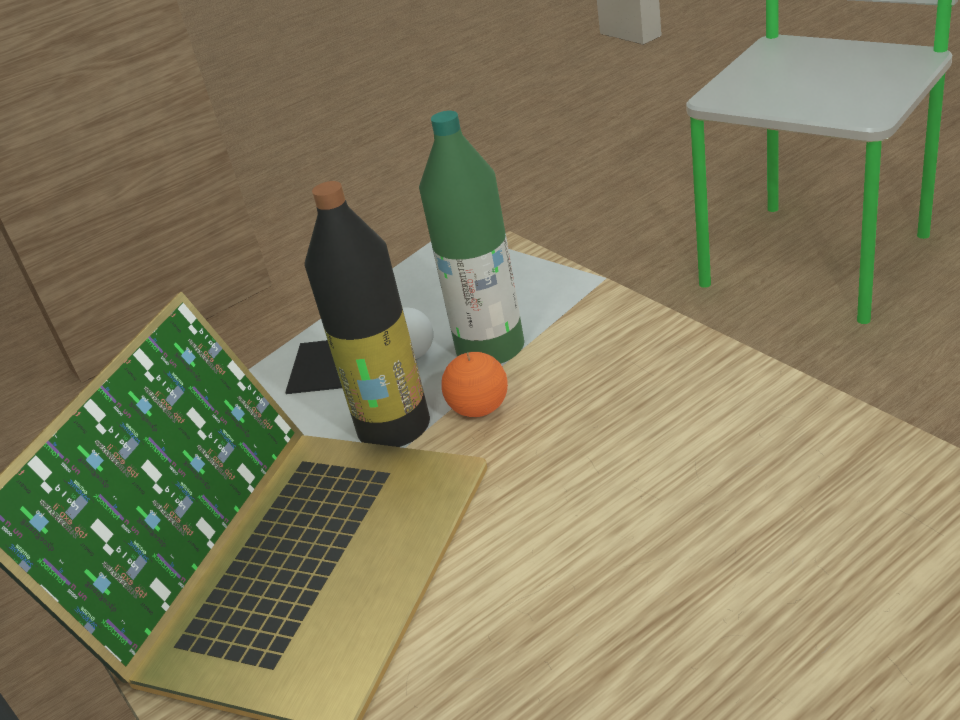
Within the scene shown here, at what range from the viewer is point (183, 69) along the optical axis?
8.103 feet

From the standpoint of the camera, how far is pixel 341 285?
3.525 feet

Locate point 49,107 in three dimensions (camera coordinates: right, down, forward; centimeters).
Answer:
(-94.5, -55.4, 232.0)

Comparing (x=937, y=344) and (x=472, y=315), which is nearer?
(x=472, y=315)

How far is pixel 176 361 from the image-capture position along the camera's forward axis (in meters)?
1.124

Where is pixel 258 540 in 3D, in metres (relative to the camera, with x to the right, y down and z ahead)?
(-0.231, 0.188, 1.101)

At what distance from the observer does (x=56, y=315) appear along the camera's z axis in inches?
98.99

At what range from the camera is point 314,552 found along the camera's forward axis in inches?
42.25

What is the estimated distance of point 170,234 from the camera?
2.612m

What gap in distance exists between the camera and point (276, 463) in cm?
119.1

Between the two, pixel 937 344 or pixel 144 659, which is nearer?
pixel 144 659

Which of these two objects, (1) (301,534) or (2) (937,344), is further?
(2) (937,344)

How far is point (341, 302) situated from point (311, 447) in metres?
0.208

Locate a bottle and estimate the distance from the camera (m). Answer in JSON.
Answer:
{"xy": [470, 244], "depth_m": 1.198}

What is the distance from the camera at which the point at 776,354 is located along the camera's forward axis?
2261 millimetres

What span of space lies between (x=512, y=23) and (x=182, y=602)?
355.7cm

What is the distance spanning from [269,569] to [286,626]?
8.2 centimetres

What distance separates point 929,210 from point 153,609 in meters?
2.079
